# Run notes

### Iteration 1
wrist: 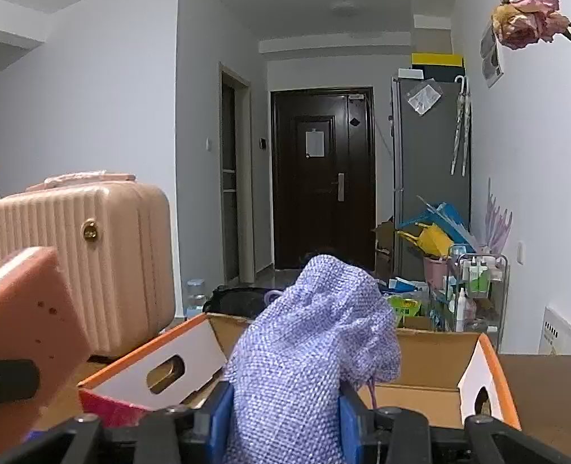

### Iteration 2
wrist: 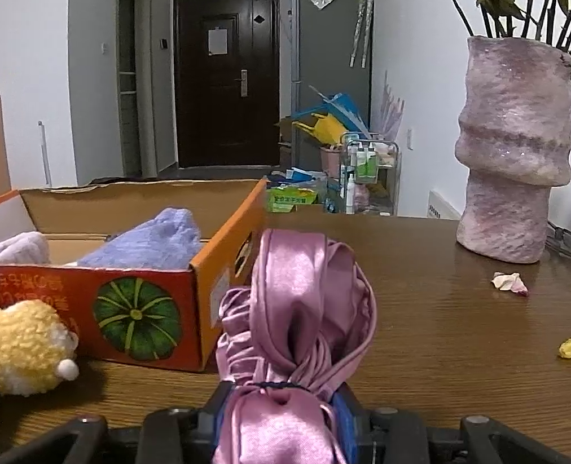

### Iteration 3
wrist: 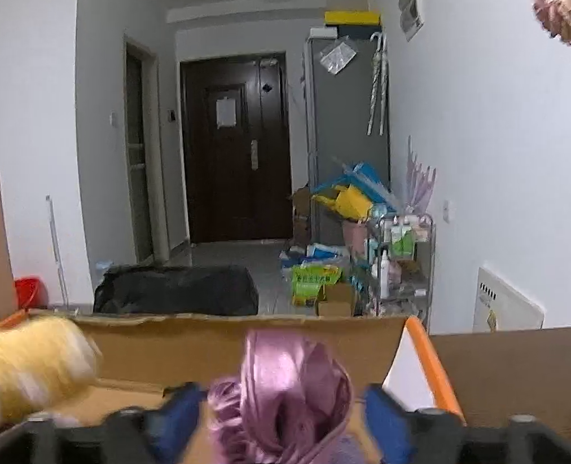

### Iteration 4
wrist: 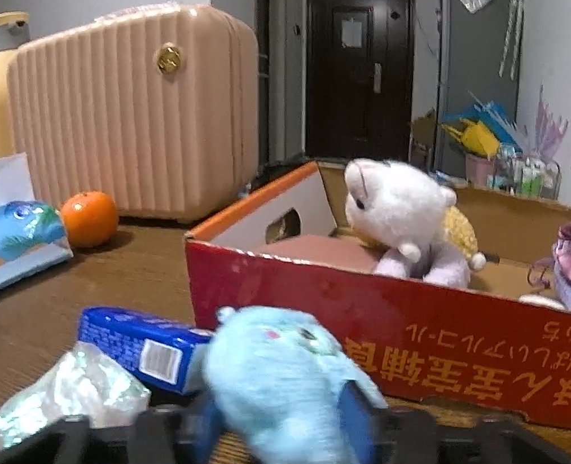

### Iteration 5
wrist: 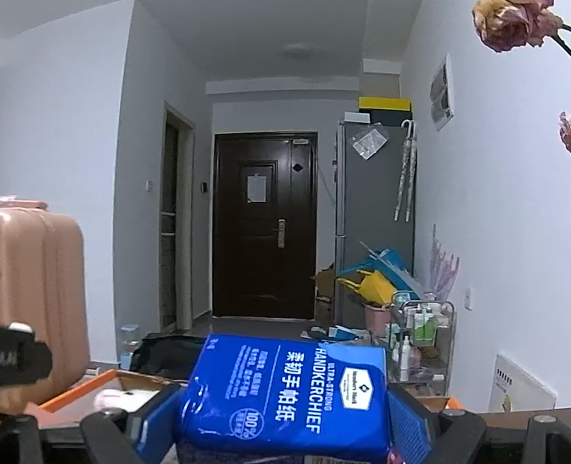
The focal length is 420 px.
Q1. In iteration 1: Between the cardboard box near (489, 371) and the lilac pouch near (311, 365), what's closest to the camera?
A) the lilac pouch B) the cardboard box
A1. A)

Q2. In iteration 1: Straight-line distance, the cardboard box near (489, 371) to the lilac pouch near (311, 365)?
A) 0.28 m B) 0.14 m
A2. A)

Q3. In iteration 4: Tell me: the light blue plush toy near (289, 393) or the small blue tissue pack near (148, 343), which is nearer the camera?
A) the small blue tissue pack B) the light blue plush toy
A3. B)

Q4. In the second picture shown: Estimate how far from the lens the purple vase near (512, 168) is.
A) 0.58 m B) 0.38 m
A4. B)

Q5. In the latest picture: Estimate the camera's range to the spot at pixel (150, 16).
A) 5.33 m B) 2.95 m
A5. B)

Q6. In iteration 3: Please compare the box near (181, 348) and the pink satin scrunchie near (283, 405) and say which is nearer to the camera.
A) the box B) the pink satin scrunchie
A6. B)

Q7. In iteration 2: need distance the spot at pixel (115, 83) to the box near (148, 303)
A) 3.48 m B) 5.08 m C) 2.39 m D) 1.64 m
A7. A)

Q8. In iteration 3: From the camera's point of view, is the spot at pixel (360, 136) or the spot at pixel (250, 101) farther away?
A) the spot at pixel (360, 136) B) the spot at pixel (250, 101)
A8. B)

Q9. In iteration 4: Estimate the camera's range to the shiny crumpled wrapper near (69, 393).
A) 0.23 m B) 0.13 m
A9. B)

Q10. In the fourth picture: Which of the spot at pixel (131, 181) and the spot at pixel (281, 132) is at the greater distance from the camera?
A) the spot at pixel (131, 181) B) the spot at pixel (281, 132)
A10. B)

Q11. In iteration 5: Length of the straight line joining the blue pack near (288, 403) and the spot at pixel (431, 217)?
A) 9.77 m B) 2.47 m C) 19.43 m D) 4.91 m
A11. B)

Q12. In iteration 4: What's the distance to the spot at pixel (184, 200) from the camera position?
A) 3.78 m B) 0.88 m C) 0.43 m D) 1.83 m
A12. C)

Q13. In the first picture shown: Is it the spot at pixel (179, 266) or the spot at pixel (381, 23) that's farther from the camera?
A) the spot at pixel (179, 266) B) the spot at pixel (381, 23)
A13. B)

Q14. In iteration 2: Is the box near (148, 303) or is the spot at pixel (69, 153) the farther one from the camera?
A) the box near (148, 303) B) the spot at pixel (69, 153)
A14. B)

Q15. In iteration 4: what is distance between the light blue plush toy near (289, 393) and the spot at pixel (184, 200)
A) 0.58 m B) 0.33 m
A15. B)

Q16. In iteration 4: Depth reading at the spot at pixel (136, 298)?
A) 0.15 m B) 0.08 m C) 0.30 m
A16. C)

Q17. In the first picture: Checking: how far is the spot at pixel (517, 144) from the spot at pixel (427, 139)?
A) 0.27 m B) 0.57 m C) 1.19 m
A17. C)

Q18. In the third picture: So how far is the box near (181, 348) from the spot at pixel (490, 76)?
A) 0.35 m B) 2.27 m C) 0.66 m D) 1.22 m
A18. D)

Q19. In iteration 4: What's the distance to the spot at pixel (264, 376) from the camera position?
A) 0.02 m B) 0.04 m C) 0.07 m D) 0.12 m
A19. D)

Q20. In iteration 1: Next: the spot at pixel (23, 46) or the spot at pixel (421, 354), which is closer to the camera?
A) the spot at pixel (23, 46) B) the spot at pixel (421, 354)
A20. B)

